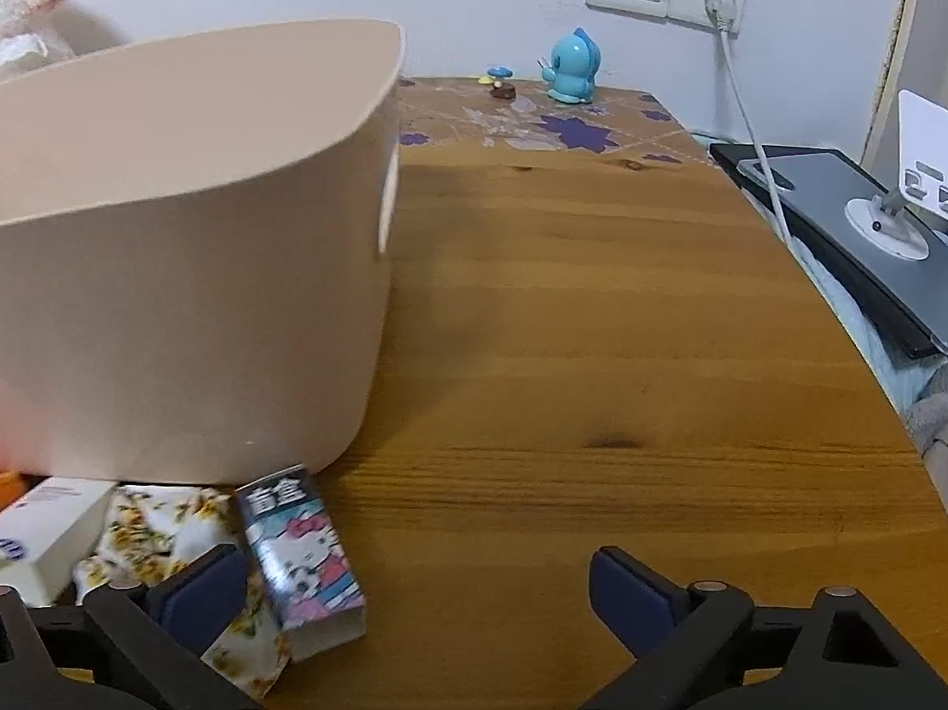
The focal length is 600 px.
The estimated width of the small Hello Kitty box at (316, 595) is 0.023 metres.
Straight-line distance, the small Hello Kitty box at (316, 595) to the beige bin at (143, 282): 0.090 metres.
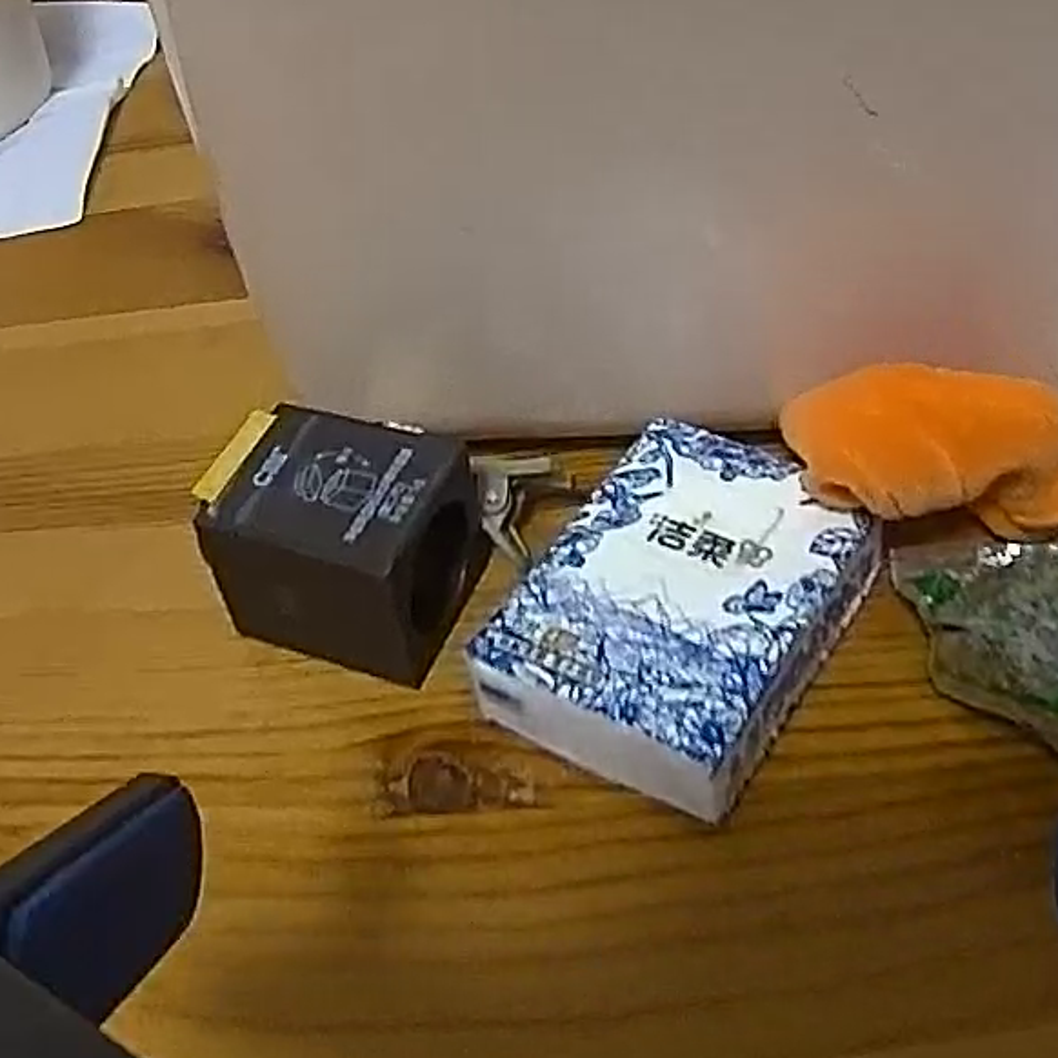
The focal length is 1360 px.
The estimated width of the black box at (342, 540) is 0.052 metres.
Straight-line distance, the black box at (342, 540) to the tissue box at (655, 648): 0.054 metres.
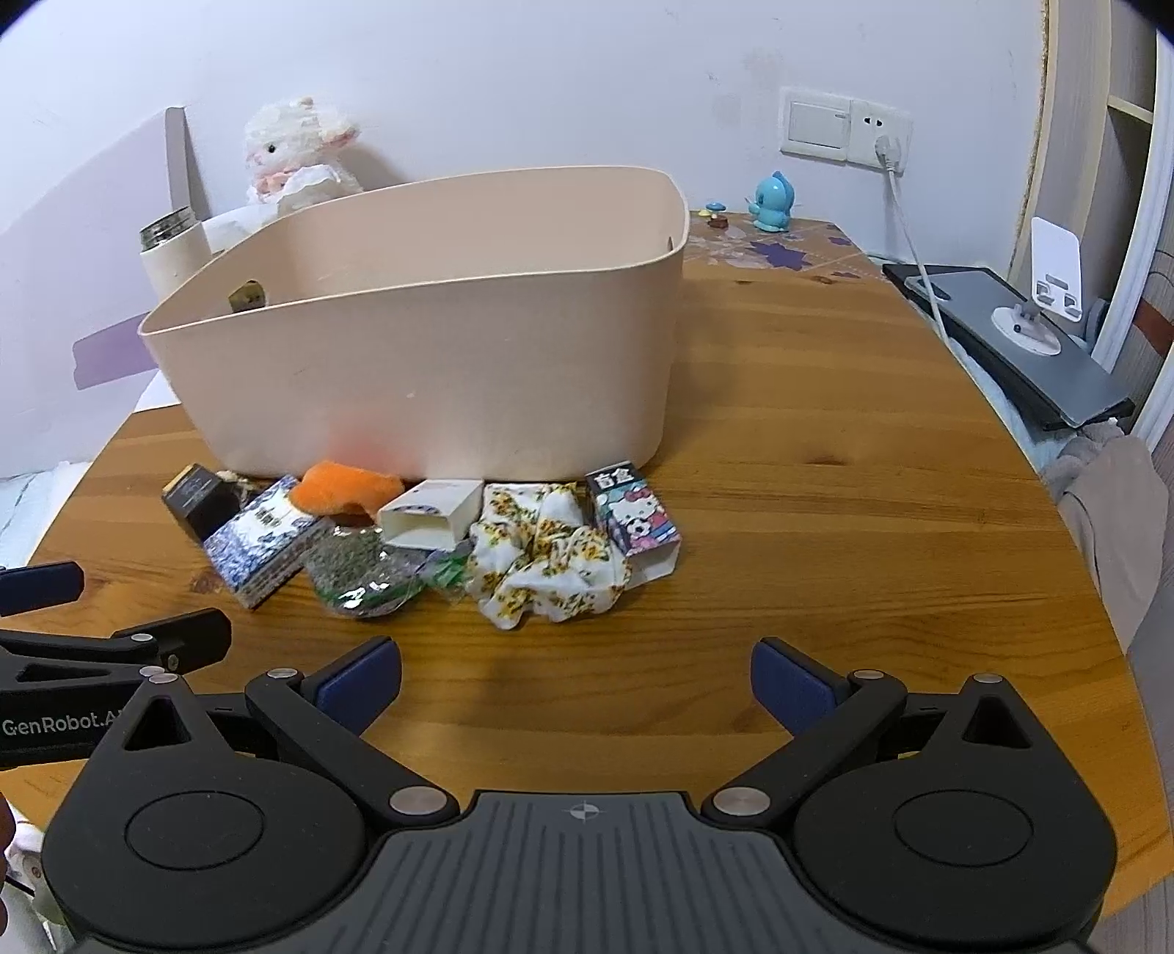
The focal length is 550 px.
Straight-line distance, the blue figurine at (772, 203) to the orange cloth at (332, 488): 0.543 metres.
